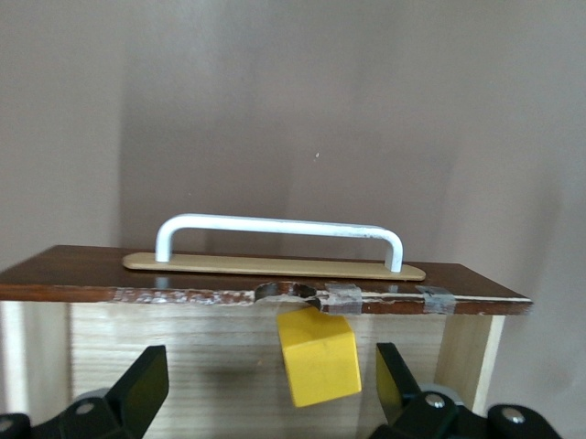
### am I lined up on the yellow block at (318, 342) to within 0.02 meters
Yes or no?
No

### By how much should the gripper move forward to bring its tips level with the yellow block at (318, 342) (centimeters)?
6.0 centimeters

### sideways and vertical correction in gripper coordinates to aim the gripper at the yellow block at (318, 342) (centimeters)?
Right by 2.6 centimeters / down by 2.6 centimeters

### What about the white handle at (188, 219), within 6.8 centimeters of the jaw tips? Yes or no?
No

